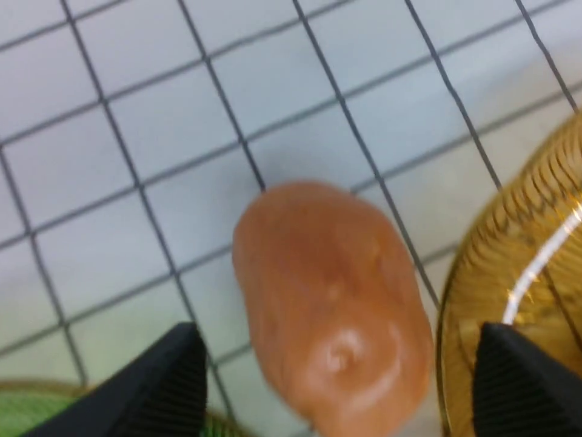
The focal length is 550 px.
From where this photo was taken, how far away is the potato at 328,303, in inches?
6.8 inches.
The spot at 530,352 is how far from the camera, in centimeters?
Around 9.5 centimeters.
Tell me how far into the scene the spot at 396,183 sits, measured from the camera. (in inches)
It's 9.3 inches away.
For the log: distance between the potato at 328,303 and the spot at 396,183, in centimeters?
I'd say 8.5 centimeters.
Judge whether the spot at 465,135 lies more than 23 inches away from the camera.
No.
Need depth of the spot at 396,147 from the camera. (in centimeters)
Estimated at 24.0 centimeters.
